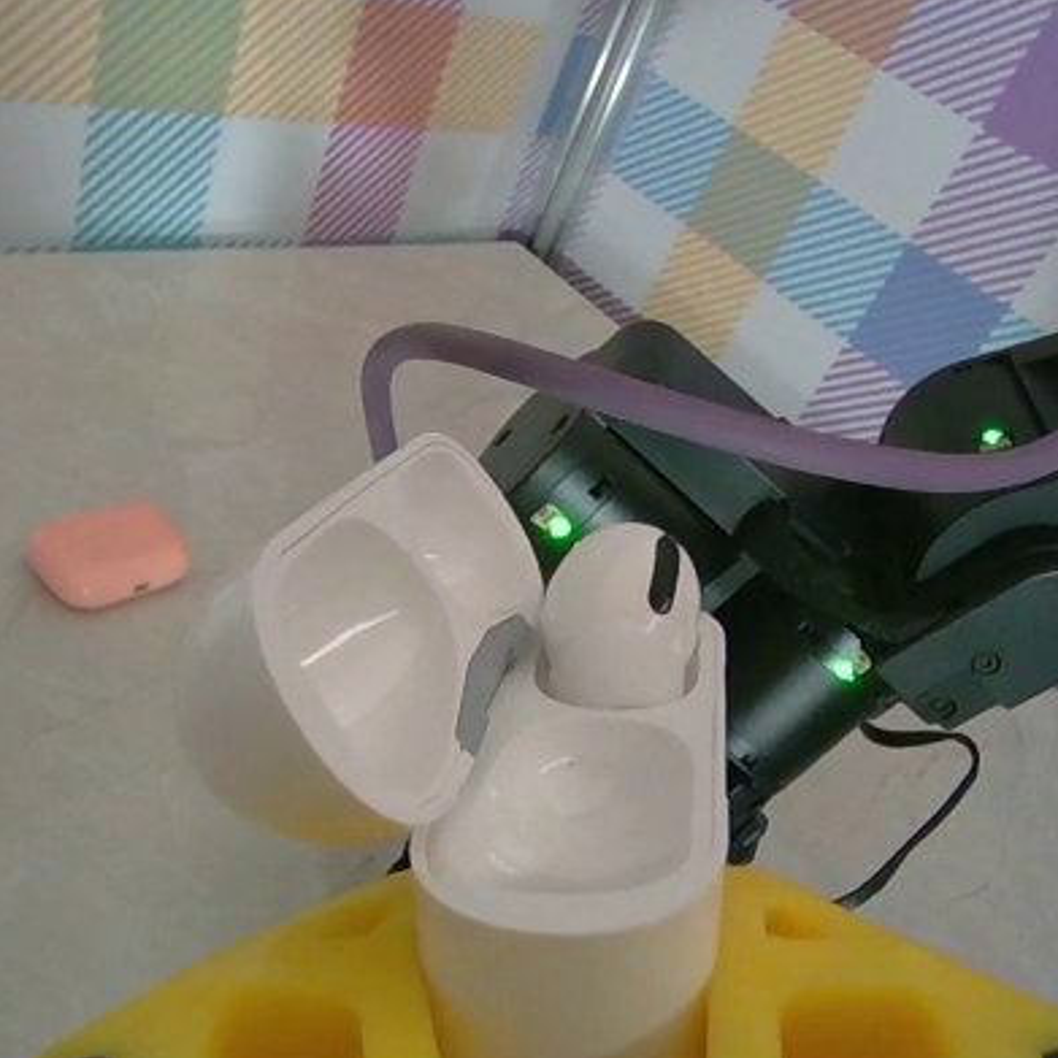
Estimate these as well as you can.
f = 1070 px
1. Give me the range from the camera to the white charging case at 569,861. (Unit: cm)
In this image, the depth of the white charging case at 569,861 is roughly 6.8 cm.
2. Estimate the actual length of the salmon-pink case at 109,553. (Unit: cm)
A ruler laid along the salmon-pink case at 109,553 would read about 6.1 cm.
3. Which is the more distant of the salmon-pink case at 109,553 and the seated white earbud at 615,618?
Between the salmon-pink case at 109,553 and the seated white earbud at 615,618, the more distant from the lens is the salmon-pink case.
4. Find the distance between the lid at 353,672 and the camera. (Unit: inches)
Measured from the camera, the lid at 353,672 is 2.9 in away.
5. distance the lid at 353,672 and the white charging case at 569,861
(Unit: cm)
Going straight from the lid at 353,672 to the white charging case at 569,861 covers 2.0 cm.
